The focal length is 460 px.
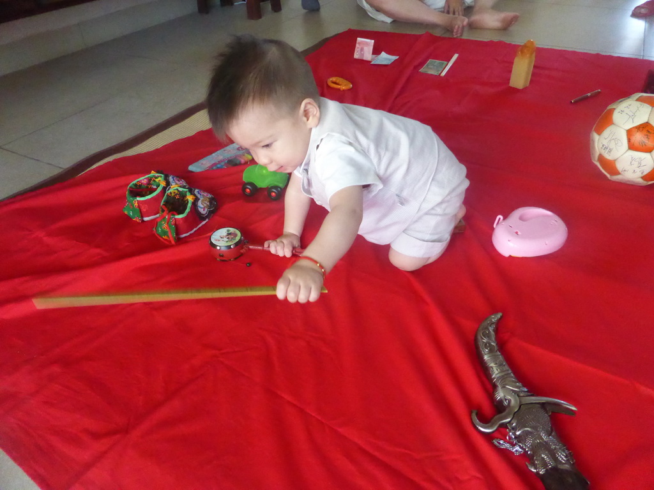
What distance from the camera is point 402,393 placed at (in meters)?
0.76

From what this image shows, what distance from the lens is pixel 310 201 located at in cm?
108

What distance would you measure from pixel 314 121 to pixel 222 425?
51 cm

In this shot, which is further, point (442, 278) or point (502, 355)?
point (442, 278)

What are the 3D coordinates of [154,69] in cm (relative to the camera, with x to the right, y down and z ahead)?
(-82, -83, 217)

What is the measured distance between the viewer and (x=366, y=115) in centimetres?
84

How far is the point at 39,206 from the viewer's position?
1.17 meters

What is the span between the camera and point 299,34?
249 cm

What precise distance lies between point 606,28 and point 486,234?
1975 mm

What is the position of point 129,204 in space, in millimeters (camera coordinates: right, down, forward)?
(-473, -97, 1091)

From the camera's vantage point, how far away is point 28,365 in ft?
2.68

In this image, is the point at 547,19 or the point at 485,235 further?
the point at 547,19

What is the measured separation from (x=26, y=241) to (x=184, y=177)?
0.40 meters

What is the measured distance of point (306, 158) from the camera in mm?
792

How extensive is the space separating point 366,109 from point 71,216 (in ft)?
2.54

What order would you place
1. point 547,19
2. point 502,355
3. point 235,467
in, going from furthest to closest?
point 547,19 > point 502,355 > point 235,467

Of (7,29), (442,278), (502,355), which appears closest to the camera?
(502,355)

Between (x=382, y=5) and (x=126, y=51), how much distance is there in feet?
4.57

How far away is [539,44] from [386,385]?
1.98 meters

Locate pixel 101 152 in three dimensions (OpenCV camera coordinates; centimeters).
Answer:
(-71, -29, 144)

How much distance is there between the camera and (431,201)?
2.92ft

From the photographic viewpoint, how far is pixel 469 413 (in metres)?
0.72

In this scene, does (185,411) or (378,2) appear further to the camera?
(378,2)
